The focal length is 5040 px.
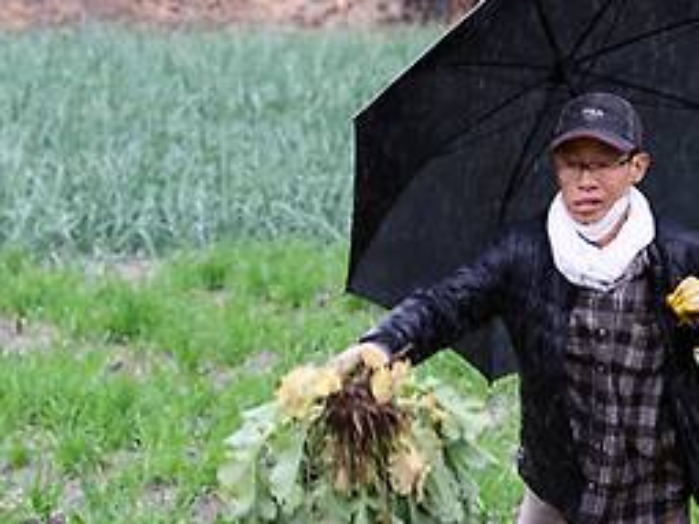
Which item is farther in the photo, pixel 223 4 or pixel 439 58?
pixel 223 4

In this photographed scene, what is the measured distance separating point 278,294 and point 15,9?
23.8 m

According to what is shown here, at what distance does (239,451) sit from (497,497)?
4.57m

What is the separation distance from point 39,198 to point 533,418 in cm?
1140

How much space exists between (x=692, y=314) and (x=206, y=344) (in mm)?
7797

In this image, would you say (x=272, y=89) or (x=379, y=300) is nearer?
(x=379, y=300)

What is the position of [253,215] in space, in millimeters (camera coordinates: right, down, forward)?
(-395, -192, 20752)

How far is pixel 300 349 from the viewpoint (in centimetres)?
1606

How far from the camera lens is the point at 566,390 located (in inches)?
349

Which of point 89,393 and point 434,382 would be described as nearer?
point 434,382

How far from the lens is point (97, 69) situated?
2961cm

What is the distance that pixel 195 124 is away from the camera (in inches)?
979

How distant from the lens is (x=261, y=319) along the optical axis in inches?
659

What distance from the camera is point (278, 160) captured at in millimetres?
22679

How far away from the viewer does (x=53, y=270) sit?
18.4m

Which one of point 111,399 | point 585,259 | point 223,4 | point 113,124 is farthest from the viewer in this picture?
point 223,4

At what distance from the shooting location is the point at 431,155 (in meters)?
9.26

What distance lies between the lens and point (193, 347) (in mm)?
16008

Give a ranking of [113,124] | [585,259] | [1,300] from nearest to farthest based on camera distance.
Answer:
[585,259], [1,300], [113,124]

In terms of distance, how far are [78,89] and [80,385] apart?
42.4 ft

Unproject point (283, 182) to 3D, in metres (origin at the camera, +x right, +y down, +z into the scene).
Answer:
(-0.28, -0.34, 21.69)

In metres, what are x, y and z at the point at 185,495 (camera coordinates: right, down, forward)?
(-0.42, 0.60, 12.89)

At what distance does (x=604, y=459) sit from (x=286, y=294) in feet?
29.4
